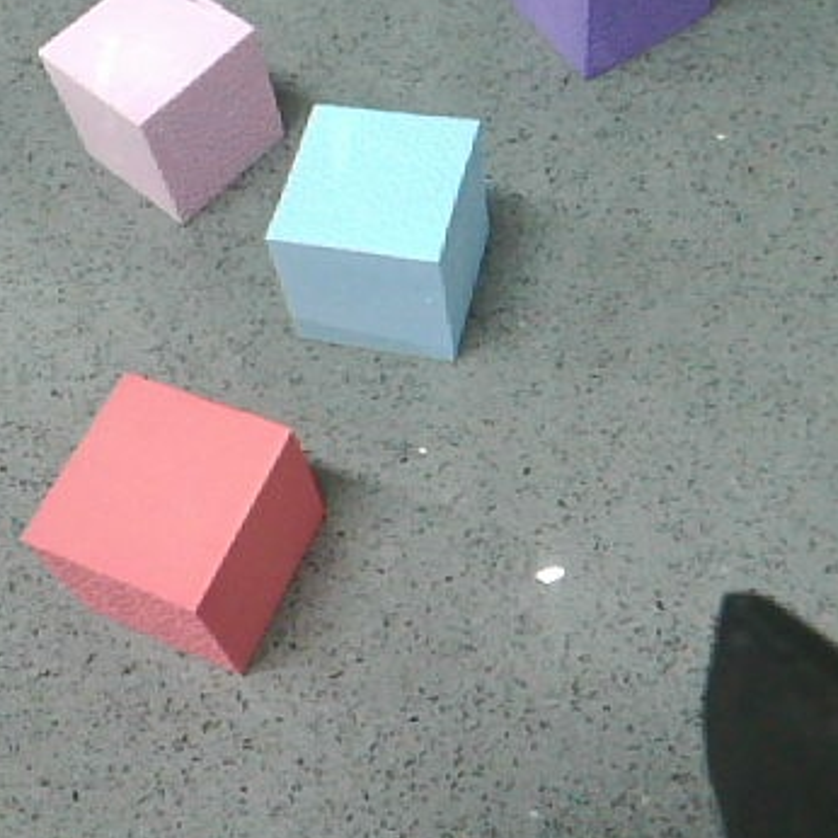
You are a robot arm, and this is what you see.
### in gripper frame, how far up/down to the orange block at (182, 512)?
down: 0.088 m

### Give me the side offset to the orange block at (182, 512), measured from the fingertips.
left: 0.049 m

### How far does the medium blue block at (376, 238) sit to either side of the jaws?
right: 0.009 m

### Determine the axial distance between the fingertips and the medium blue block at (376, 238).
0.277 m

